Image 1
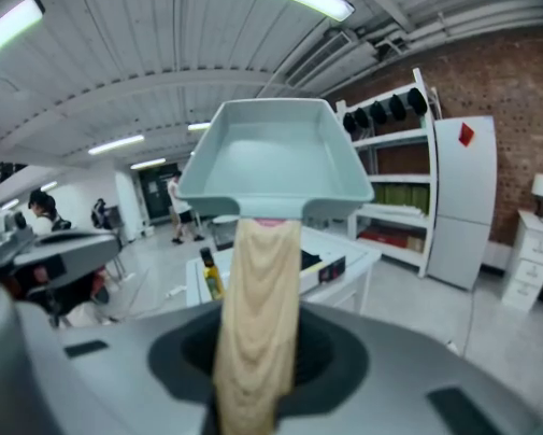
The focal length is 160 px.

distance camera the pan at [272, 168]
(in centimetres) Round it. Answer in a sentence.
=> Along the camera's viewing axis, the pan at [272, 168] is 17 centimeters out.
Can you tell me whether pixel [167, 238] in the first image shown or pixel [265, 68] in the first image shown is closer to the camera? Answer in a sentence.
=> Looking at pixel [167, 238] in the first image shown and pixel [265, 68] in the first image shown, what sits nearer the lens is pixel [265, 68] in the first image shown.
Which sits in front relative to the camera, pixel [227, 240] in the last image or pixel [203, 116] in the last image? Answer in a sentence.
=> Of pixel [227, 240] in the last image and pixel [203, 116] in the last image, the one in front from the camera's view is pixel [227, 240] in the last image.
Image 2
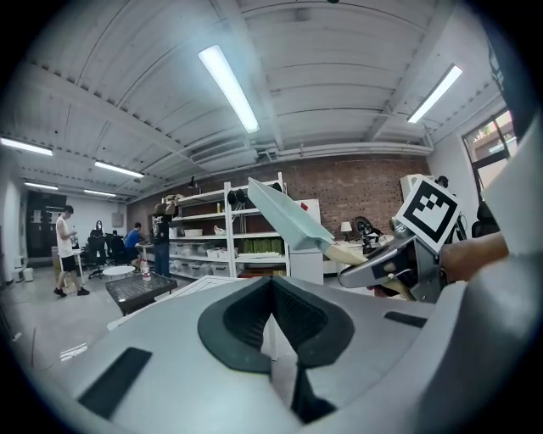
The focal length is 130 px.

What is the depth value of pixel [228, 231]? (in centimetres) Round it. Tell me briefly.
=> Measured from the camera, pixel [228, 231] is 216 centimeters away.
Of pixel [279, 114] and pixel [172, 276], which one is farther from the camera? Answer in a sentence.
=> Of pixel [172, 276] and pixel [279, 114], the more distant from the viewpoint is pixel [172, 276].
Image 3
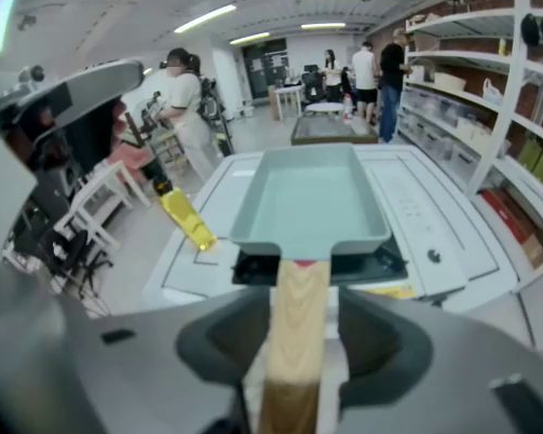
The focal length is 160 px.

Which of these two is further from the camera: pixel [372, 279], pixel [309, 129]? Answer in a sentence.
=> Ranking pixel [372, 279] and pixel [309, 129] by depth, the farther comes out as pixel [309, 129].
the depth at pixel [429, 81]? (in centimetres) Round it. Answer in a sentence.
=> The estimated depth of pixel [429, 81] from the camera is 108 centimeters.
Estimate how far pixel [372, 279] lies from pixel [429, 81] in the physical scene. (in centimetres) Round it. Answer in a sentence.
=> A string stretched from pixel [429, 81] to pixel [372, 279] would measure 277 centimeters.
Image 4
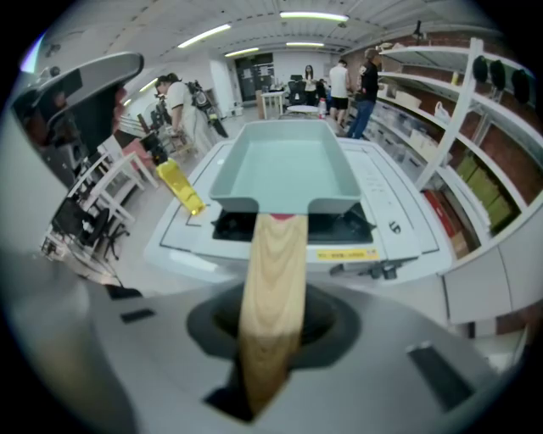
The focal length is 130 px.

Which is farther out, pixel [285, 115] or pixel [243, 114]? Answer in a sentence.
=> Out of pixel [285, 115] and pixel [243, 114], the one further from the camera is pixel [243, 114].
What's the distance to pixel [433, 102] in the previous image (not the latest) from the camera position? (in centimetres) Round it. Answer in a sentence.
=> Judging by eye, pixel [433, 102] in the previous image (not the latest) is 112 centimeters from the camera.
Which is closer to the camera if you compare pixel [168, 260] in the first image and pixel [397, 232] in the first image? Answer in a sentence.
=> Looking at pixel [168, 260] in the first image and pixel [397, 232] in the first image, what sits nearer the lens is pixel [397, 232] in the first image.
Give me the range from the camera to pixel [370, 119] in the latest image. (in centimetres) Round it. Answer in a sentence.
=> The camera sees pixel [370, 119] in the latest image at a depth of 188 centimeters.
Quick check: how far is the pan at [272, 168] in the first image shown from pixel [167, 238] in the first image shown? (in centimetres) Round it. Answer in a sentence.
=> Between the pan at [272, 168] in the first image shown and pixel [167, 238] in the first image shown, the distance is 519 centimeters.
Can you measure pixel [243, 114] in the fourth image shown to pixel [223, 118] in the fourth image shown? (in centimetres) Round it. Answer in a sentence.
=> The vector from pixel [243, 114] in the fourth image shown to pixel [223, 118] in the fourth image shown has a length of 91 centimeters.
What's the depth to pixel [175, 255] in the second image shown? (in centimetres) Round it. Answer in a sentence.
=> The estimated depth of pixel [175, 255] in the second image shown from the camera is 251 centimeters.
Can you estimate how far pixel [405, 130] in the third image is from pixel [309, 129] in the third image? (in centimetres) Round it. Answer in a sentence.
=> The Euclidean distance from pixel [309, 129] in the third image to pixel [405, 130] in the third image measures 223 centimeters.
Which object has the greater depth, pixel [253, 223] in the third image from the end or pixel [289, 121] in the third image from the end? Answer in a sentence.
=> Ranking pixel [253, 223] in the third image from the end and pixel [289, 121] in the third image from the end by depth, the farther comes out as pixel [253, 223] in the third image from the end.
